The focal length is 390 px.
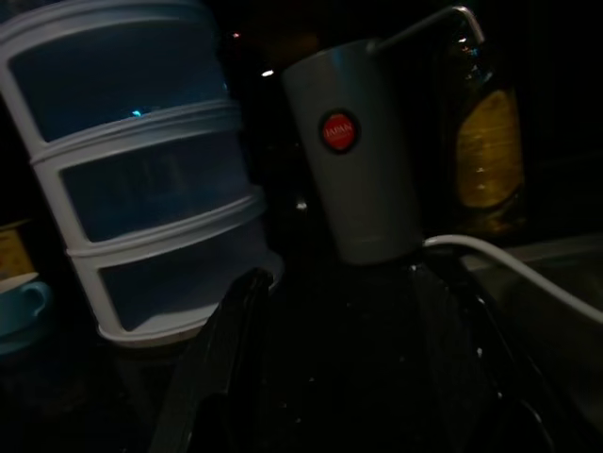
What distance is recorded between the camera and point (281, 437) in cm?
21.7

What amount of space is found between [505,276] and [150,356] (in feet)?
1.222

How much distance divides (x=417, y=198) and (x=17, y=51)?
0.421m

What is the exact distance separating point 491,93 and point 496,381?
1.484 ft

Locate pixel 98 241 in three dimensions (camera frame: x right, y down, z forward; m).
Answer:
(-0.201, 0.016, 0.368)

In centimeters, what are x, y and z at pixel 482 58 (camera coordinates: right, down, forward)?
(19.5, -18.3, 42.7)

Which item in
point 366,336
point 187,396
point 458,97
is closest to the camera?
point 187,396

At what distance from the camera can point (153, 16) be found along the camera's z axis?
14.69 inches

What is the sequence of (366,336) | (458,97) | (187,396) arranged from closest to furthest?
(187,396) → (366,336) → (458,97)

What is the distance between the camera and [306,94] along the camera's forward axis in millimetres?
407

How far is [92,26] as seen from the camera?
0.342m

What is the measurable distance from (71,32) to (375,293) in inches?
14.38

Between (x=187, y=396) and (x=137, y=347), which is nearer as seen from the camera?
(x=187, y=396)

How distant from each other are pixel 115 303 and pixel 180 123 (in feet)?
0.624

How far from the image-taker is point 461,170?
18.63 inches

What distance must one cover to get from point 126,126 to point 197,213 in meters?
0.130

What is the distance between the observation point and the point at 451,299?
0.259 ft

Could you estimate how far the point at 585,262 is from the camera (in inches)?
16.16

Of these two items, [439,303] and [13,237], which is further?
[13,237]

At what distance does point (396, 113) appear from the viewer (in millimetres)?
410

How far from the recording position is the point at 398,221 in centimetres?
43.1

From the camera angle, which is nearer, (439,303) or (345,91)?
(439,303)

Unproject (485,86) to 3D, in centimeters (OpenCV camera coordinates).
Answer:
(20.3, -15.6, 43.6)
